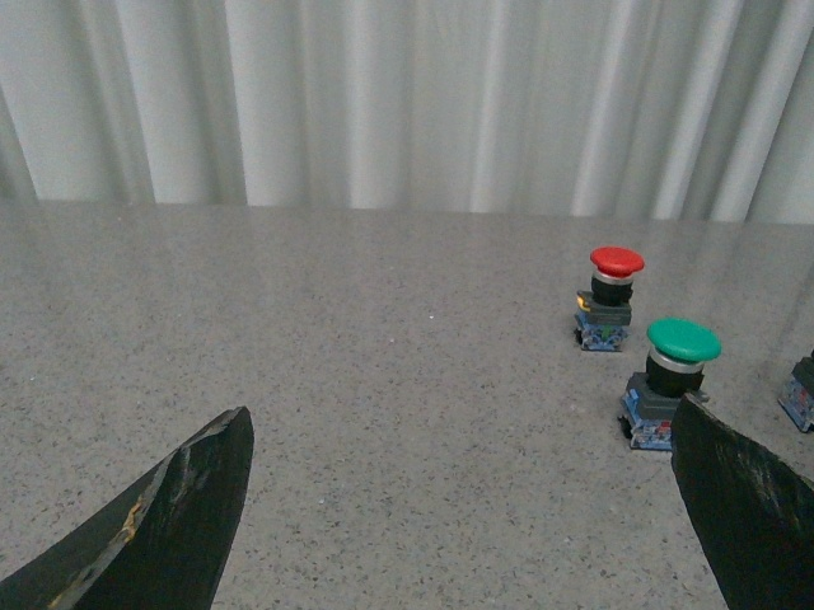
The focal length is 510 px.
### Please report the left/right offset of the red-capped button from the gripper.
It's 14.4 cm right.

